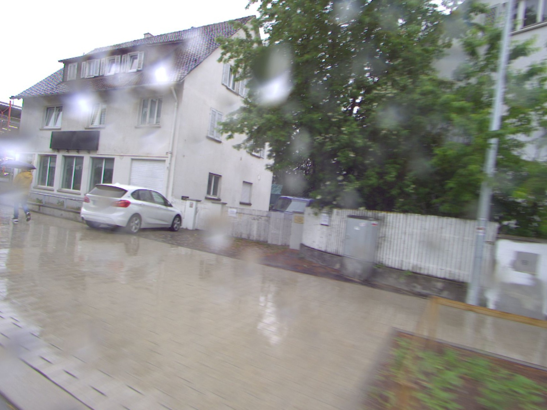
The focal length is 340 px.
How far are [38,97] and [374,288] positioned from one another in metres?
22.4

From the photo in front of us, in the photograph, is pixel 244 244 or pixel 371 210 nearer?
pixel 371 210

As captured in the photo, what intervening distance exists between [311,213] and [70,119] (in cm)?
1673

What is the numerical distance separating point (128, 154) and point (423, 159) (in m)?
13.8

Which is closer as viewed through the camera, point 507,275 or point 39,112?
point 507,275

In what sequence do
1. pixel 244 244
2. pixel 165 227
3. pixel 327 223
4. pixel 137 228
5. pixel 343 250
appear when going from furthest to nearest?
pixel 165 227 > pixel 244 244 > pixel 137 228 > pixel 327 223 > pixel 343 250

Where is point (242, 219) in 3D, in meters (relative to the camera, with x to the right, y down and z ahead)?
(-1.27, 0.55, 13.64)

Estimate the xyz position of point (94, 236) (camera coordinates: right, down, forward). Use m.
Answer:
(-5.23, 0.90, 9.64)

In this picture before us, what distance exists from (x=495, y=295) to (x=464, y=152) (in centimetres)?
261

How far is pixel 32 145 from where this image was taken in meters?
21.4

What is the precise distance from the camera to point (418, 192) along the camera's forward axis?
8138 mm

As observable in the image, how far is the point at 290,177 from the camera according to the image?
30.0 meters

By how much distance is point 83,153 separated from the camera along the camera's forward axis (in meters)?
18.8

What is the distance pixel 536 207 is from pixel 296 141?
18.6ft

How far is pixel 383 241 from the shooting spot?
25.8 ft

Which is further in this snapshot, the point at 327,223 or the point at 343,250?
the point at 327,223

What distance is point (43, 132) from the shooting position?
2091cm

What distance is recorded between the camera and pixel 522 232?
270 inches

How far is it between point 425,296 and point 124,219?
342 inches

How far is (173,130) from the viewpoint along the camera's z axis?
50.9ft

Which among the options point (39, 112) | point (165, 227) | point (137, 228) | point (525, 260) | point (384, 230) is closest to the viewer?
point (525, 260)

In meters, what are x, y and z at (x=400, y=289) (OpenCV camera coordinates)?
(2.74, 1.76, 7.30)

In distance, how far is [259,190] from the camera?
22.4 m
